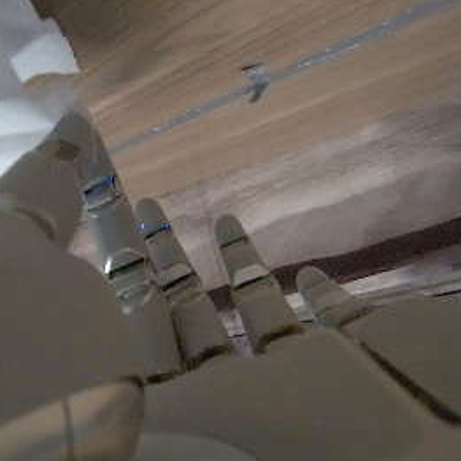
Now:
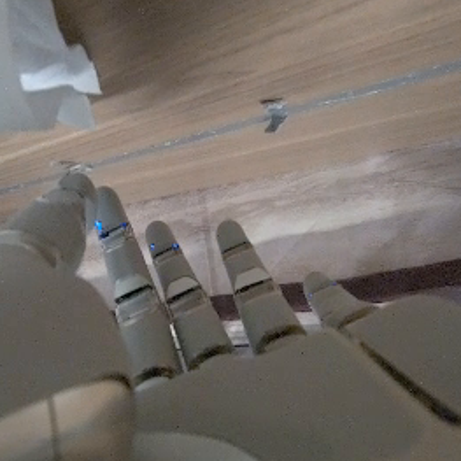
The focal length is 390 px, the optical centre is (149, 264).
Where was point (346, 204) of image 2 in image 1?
[345, 176]
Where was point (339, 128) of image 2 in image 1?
[326, 94]
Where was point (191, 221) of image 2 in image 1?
[193, 214]
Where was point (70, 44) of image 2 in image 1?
[43, 18]
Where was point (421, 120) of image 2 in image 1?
[408, 76]
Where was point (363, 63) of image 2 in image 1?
[336, 13]
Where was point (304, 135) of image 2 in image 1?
[292, 106]
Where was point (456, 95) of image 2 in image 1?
[438, 43]
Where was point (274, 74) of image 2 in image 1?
[249, 35]
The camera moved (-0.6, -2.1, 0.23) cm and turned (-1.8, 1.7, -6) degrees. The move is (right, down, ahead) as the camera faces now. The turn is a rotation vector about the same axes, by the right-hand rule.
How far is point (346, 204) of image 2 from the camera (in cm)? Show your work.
In image 1: (345, 176)
Lens distortion: small, but non-square pixels can throw off triangulation
Depth ≈ 47.7 cm
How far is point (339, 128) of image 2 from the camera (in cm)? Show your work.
In image 1: (326, 94)
Lens distortion: small, but non-square pixels can throw off triangulation
Depth ≈ 31.8 cm
